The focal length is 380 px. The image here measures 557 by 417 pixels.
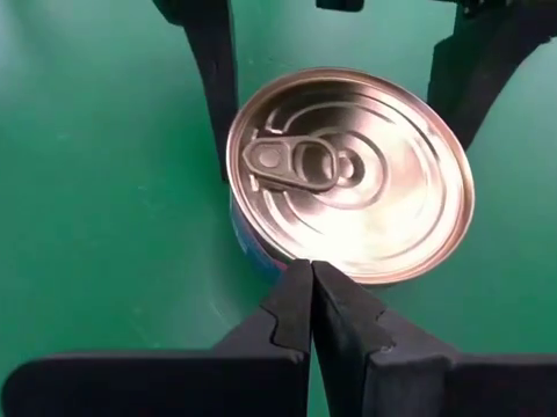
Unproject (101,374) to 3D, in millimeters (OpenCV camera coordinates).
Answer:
(-16, 15, 34)

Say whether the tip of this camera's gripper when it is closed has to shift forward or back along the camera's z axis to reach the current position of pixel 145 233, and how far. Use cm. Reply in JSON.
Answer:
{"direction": "forward", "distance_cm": 4.2}

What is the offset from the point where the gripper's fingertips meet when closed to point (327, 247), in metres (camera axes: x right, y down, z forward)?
(0.004, -0.009, 0.000)

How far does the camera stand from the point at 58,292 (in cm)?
13.7

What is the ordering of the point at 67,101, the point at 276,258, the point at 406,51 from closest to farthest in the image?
the point at 276,258
the point at 67,101
the point at 406,51

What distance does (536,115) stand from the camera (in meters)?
0.22

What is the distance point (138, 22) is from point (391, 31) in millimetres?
149

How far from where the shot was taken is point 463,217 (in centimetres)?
11.4

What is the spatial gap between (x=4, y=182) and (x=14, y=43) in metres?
0.08

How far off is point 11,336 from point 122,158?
80 millimetres

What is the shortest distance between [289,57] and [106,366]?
202 mm

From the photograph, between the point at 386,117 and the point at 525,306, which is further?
the point at 525,306

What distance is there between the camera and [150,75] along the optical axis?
189 millimetres

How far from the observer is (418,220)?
0.12 meters

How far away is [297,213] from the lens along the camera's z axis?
0.11 metres

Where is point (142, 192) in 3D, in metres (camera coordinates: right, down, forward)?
(-0.058, -0.007, 0.159)

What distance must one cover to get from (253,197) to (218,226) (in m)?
0.05

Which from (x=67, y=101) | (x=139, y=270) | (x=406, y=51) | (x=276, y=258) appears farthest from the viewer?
(x=406, y=51)

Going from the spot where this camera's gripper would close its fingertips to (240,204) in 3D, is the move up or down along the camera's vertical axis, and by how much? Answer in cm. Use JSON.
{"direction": "up", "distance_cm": 2.1}

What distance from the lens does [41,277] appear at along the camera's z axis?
0.14 m

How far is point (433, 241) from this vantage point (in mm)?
111

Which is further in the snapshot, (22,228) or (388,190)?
(22,228)

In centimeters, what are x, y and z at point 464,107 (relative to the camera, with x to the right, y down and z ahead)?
(6.6, -3.6, 13.3)

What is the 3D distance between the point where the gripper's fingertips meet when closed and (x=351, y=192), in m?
0.03

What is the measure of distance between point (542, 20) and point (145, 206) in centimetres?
15.4

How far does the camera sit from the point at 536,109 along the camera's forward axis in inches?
8.60

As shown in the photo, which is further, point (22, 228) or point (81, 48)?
point (81, 48)
